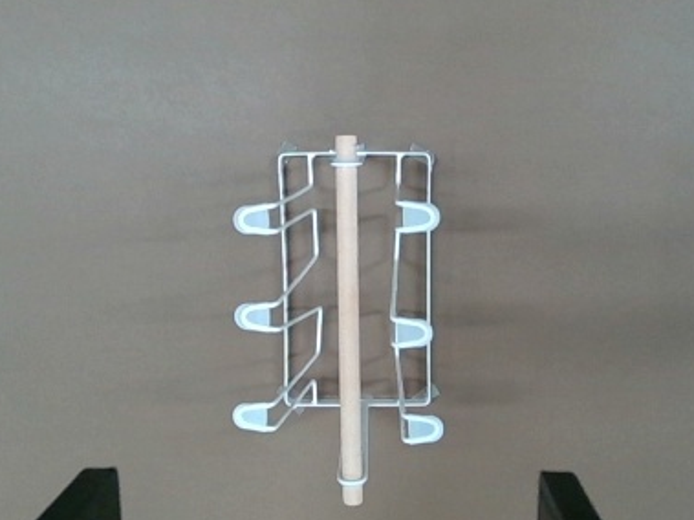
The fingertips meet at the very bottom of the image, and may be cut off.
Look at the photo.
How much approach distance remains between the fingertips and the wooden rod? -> About 28.9 cm.
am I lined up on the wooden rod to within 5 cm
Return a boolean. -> False
